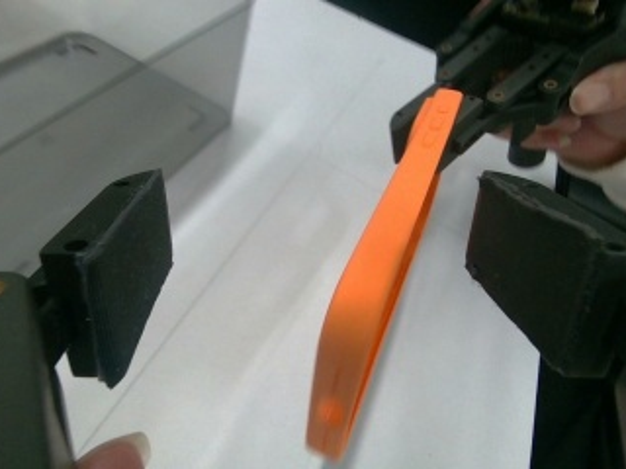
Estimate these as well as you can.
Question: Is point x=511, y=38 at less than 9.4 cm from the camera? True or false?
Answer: False

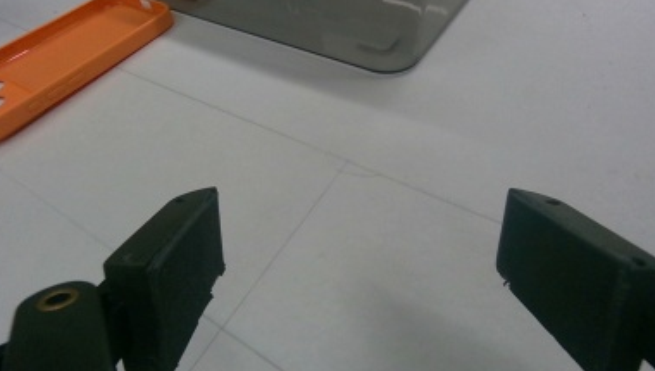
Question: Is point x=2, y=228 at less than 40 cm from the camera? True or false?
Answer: True

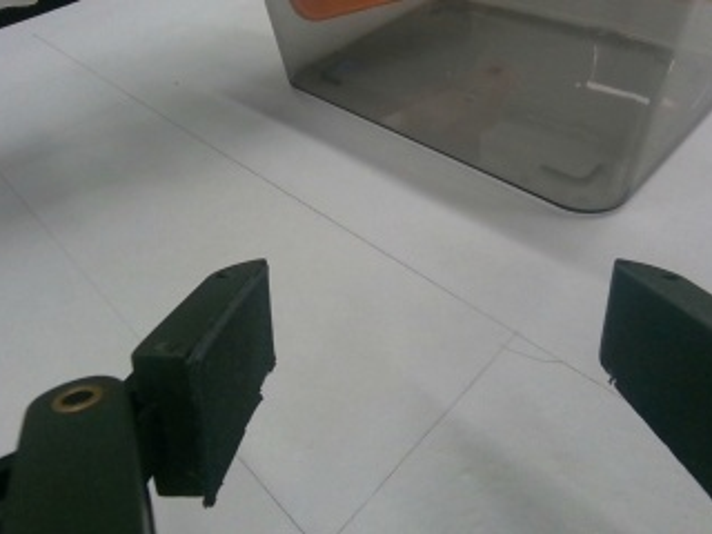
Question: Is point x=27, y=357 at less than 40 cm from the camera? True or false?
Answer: True

